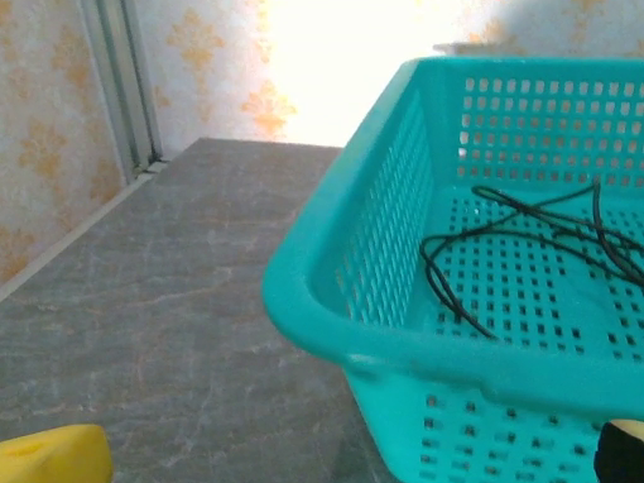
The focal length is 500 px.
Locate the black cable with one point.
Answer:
(576, 245)

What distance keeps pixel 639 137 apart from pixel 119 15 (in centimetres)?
46.5

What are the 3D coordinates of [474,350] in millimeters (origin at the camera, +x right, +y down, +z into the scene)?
(35, 25, 111)

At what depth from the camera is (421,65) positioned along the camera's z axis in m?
0.38

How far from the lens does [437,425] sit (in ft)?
0.48

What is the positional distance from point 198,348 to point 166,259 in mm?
97

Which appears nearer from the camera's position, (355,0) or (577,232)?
(577,232)

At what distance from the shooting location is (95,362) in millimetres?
259

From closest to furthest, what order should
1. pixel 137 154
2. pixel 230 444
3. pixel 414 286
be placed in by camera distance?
pixel 230 444, pixel 414 286, pixel 137 154

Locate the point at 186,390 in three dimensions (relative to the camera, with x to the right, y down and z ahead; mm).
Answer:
(-66, 72, 240)

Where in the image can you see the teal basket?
[325,304]

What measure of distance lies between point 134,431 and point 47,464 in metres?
0.15

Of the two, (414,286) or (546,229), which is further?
(546,229)

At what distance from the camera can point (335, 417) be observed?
8.76 inches

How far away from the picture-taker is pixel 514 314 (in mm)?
273

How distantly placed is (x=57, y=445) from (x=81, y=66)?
1.552 ft

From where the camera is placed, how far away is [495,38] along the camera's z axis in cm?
44.6

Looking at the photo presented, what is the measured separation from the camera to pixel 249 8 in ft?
1.57

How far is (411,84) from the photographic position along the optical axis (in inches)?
13.22
